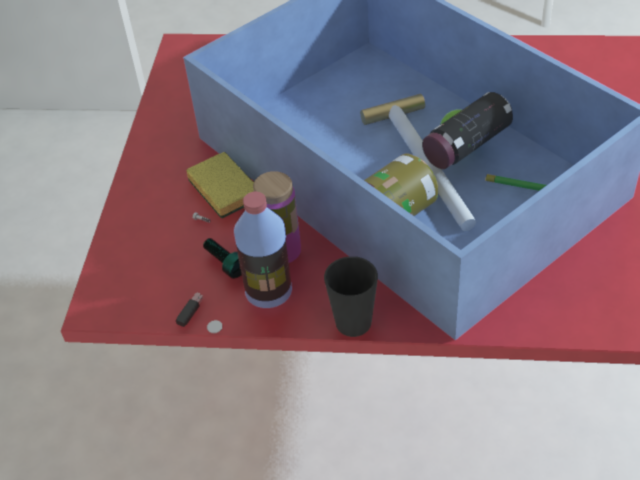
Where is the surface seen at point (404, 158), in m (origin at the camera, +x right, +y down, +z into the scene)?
(0.128, -0.123, 1.447)

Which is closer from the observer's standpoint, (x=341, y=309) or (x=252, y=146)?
(x=341, y=309)

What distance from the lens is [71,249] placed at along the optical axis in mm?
2520

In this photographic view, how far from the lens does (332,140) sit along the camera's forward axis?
161.6cm

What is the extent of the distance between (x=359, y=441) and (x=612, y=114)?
38.28 inches

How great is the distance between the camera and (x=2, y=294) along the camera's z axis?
2.43 metres

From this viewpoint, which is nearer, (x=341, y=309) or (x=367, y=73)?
(x=341, y=309)

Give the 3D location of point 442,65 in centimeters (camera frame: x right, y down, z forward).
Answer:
(21.4, -30.4, 166.5)

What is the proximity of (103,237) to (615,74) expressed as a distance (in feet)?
3.06

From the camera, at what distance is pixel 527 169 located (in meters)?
1.54

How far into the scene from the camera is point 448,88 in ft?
5.53

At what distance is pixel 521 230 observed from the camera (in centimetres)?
127.3

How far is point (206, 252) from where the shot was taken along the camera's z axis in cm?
146.2

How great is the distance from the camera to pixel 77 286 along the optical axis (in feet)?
4.69

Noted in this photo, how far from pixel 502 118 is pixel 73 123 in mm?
1732

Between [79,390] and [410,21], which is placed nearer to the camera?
[410,21]

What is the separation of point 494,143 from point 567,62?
0.27m
